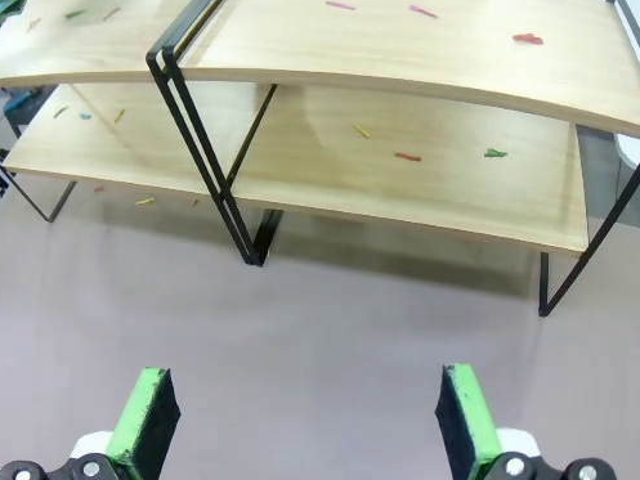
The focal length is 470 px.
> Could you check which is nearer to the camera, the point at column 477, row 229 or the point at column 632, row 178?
The point at column 632, row 178.
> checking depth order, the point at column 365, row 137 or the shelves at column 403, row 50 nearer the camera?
The shelves at column 403, row 50.
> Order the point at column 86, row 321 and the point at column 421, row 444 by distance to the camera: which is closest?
The point at column 421, row 444.
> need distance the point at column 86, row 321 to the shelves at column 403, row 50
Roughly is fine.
Approximately 574 millimetres.
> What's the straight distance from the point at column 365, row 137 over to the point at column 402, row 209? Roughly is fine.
Approximately 112 millimetres.
